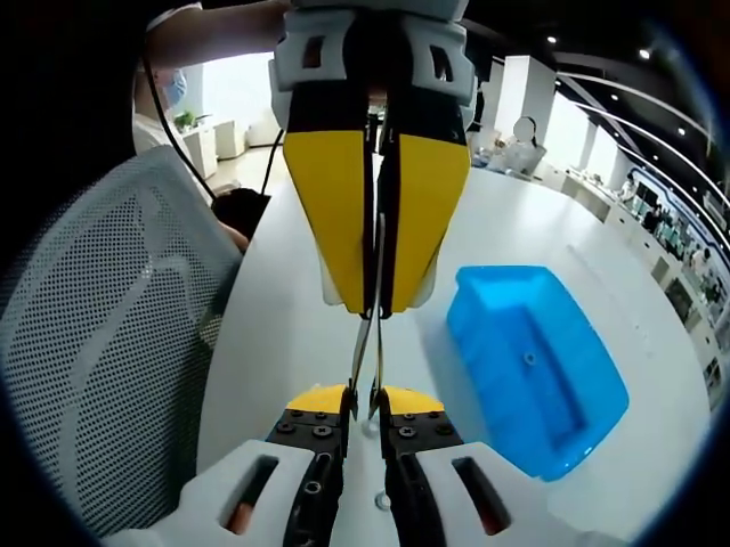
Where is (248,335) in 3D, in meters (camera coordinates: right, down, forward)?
(-0.097, 0.046, 0.175)

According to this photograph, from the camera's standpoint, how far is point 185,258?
17.6 cm

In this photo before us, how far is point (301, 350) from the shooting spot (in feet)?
0.56

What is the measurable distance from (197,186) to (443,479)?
11.14 inches

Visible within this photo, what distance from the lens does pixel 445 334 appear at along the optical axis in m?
0.20

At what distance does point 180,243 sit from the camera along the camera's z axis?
0.565ft

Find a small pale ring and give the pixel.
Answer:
[380, 499]

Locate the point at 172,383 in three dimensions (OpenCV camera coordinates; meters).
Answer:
(-0.152, 0.081, 0.129)

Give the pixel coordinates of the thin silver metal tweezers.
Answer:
(378, 342)

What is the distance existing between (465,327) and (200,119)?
14.686 ft

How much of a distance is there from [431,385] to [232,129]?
13.529 ft

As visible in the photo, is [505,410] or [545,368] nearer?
[505,410]

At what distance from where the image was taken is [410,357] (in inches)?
6.97

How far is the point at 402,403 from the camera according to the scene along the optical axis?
85 millimetres

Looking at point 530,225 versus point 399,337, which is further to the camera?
point 530,225

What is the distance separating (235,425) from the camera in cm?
11.9

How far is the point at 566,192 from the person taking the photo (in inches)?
78.86

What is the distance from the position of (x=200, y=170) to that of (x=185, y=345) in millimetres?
3290

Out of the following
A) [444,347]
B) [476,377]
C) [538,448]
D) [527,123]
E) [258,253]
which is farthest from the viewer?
[527,123]
